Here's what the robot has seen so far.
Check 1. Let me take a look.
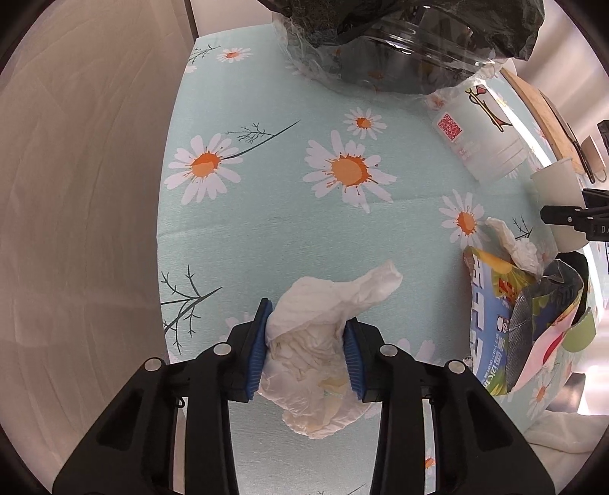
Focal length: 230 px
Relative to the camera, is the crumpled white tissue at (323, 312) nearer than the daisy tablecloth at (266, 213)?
yes
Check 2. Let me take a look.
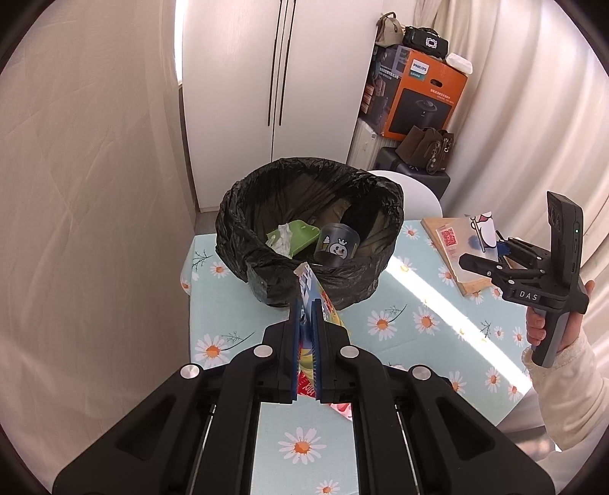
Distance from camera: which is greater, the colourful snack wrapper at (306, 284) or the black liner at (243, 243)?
the black liner
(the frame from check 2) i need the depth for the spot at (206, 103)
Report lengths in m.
0.978 m
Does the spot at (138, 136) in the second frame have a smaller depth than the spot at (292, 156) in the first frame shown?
no
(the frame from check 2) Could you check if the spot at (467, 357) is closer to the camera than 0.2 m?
no
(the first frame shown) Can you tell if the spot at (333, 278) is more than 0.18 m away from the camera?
no
